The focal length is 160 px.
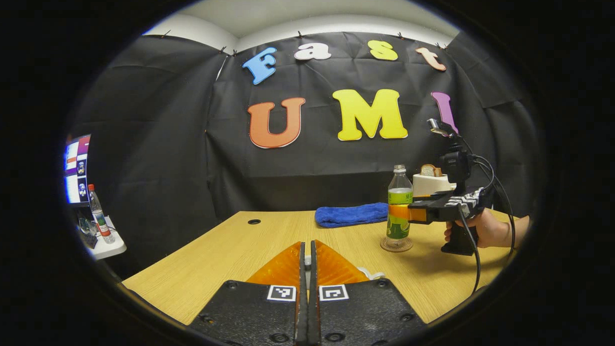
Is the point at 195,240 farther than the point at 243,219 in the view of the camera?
No

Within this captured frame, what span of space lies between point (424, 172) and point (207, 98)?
1213mm

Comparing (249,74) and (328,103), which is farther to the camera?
(249,74)

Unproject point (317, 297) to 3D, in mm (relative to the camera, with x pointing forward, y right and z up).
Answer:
(60, 6, -75)

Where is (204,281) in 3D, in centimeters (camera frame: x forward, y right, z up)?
(18.7, -20.1, -23.7)

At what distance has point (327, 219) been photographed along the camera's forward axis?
49.7 centimetres

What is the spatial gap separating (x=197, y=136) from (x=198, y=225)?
53.3cm

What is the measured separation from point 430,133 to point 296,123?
2.168 feet

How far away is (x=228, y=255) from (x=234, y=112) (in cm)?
78.7

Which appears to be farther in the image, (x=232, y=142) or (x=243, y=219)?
(x=232, y=142)

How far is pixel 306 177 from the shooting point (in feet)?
2.288

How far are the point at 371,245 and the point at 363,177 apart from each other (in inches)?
14.81

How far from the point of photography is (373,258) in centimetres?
28.3

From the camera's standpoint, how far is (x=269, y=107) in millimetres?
751

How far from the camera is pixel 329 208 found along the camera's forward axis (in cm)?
60.2

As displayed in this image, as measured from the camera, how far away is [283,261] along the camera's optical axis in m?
0.105

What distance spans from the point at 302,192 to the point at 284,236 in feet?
0.974

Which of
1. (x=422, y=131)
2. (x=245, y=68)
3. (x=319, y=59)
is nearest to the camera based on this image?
(x=422, y=131)

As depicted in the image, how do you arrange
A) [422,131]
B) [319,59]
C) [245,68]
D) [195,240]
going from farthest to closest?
1. [245,68]
2. [319,59]
3. [422,131]
4. [195,240]

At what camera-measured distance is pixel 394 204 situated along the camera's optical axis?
28.9cm

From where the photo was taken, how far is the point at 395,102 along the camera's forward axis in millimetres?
618

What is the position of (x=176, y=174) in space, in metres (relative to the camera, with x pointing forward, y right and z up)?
(0.568, -0.618, -0.001)

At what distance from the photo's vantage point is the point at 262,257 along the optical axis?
0.319 metres
